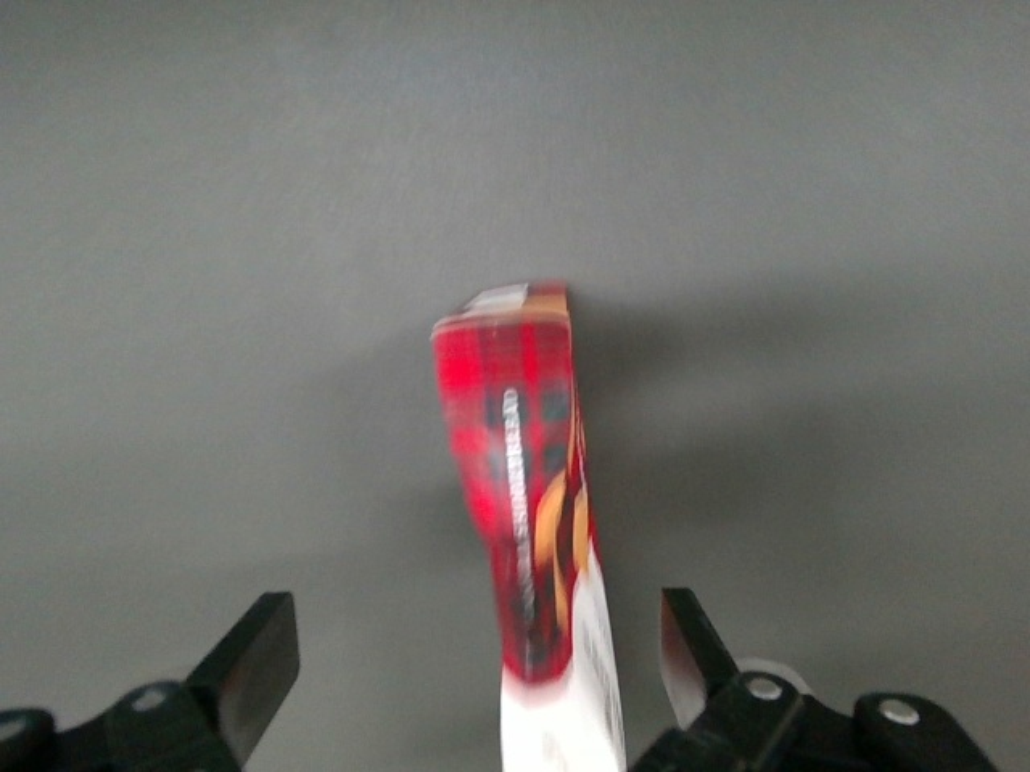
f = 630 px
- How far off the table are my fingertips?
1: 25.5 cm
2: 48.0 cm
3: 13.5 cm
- 3
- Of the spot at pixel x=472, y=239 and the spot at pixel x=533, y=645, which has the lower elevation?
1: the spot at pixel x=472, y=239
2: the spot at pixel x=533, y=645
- 1
